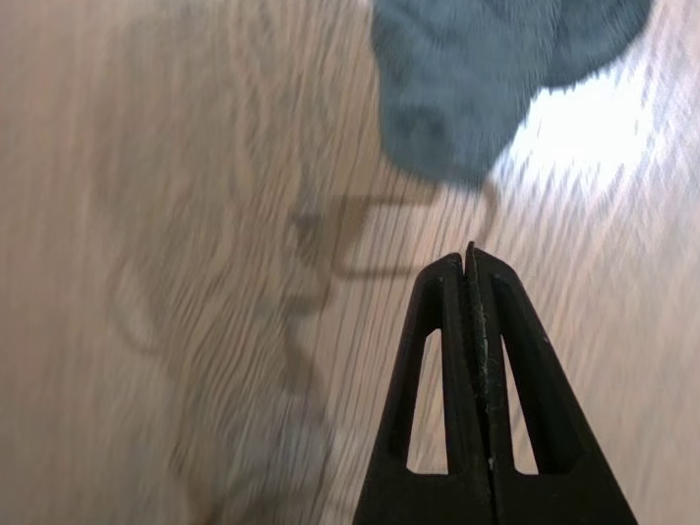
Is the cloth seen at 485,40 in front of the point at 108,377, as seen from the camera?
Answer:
yes
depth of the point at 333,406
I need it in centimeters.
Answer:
about 42.3 centimeters
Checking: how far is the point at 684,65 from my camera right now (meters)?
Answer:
about 0.343 meters
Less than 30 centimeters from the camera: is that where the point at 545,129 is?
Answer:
no
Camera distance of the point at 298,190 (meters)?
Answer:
about 0.382 meters
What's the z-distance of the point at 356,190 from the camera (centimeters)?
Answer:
about 37.9 centimeters
